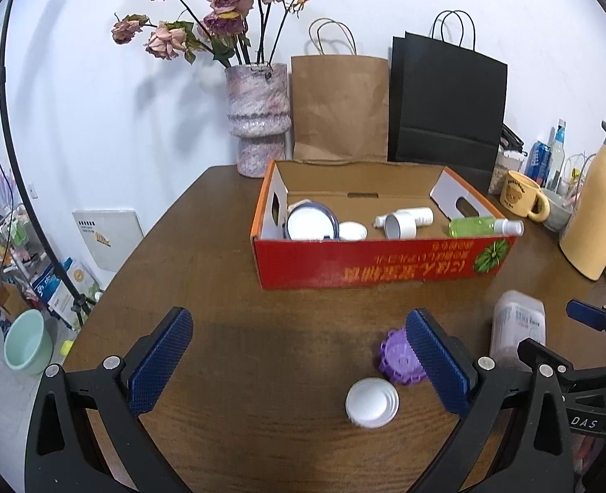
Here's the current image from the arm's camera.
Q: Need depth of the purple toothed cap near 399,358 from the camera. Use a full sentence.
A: The camera's distance to the purple toothed cap near 399,358 comes out to 0.186m.
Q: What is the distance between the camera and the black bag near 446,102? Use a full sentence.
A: The photo places the black bag near 446,102 at a depth of 0.378m.
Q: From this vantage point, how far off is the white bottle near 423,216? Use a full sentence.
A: Relative to the camera, the white bottle near 423,216 sits at a depth of 0.350m.
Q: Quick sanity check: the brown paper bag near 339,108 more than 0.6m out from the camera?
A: nope
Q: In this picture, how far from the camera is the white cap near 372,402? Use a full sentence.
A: The white cap near 372,402 has a depth from the camera of 0.162m.
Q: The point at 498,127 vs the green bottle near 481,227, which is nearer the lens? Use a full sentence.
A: Comparing how far the point at 498,127 and the green bottle near 481,227 are from the camera, the nearer is the green bottle near 481,227.
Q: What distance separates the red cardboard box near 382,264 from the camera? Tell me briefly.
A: The red cardboard box near 382,264 sits 0.251m from the camera.
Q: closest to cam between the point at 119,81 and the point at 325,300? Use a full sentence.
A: Of the point at 325,300 and the point at 119,81, the one nearer the lens is the point at 325,300.
